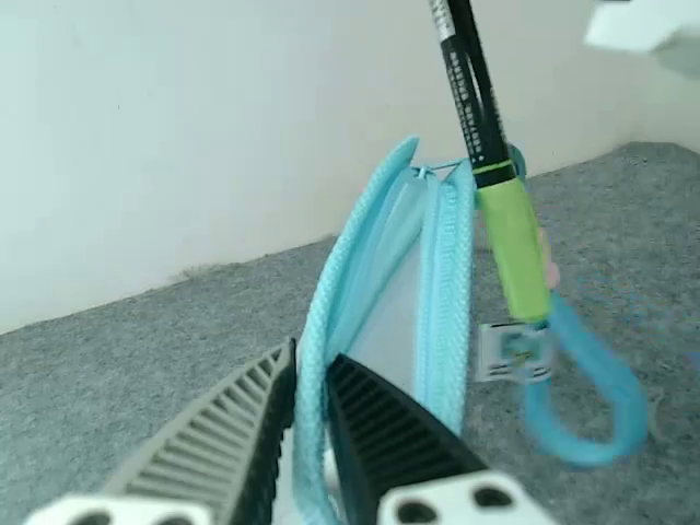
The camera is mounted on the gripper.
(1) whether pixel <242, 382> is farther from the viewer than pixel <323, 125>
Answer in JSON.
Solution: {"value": false}
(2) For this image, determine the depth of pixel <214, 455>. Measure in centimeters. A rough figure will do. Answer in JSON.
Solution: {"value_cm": 9}
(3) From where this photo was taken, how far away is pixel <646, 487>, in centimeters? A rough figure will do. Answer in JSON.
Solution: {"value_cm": 27}
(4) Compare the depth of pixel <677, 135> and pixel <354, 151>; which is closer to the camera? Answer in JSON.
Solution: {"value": "pixel <354, 151>"}
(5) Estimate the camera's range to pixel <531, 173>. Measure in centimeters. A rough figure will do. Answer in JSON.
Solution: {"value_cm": 64}
